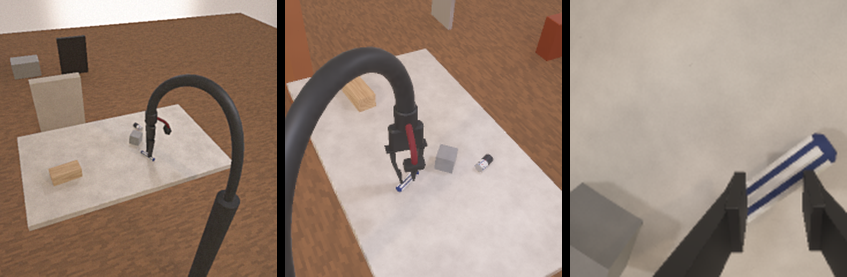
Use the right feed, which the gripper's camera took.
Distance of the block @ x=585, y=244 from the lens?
Roughly 14.3 cm.
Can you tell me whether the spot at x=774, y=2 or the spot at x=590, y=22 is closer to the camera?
The spot at x=774, y=2.
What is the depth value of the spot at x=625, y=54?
Roughly 15.2 cm.
